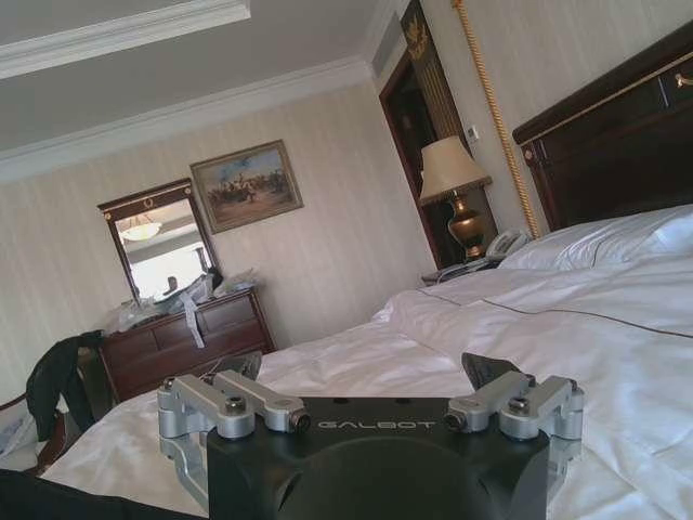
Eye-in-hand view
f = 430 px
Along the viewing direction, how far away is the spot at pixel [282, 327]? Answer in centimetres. 361.5 centimetres
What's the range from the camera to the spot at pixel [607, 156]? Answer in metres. 1.624 metres
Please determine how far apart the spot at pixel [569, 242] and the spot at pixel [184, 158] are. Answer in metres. 3.044 metres
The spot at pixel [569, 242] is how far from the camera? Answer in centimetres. 151.5 centimetres
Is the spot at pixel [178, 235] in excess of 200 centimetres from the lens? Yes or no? yes
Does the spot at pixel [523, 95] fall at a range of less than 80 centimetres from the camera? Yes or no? no
